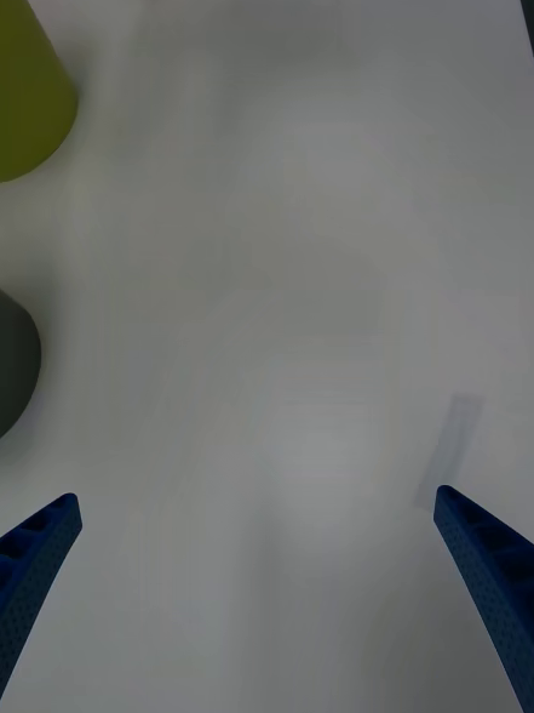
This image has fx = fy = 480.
How far away does pixel (323, 292) sit from the point where this was shot in metres? Round it. Answer in JSON.
Answer:
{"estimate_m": 0.39}
Need the farther of pixel (391, 466) and pixel (35, 599) from the camera. Answer in JSON.
Answer:
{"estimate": "pixel (391, 466)"}
How far from pixel (35, 599) is pixel (344, 512) in metres? Round it. Answer in JSON.
Answer:
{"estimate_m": 0.24}
Is the separation between pixel (81, 334) and the camera under 1 metre? Answer in JSON.
Answer:
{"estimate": true}
Are the camera and pixel (489, 406) separated by more than 0.6 metres? Answer in JSON.
Answer:
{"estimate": false}
What distance separates pixel (105, 686) from the camera in metres? Round it. Answer in JSON.
Answer:
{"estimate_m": 0.32}
Estimate the camera's range to pixel (344, 512). Use metres. Round it. Answer in JSON.
Answer:
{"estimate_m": 0.33}
What's the spatial distance between pixel (81, 334) and pixel (105, 686) in metres? Round it. Answer in JSON.
Answer:
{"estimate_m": 0.27}
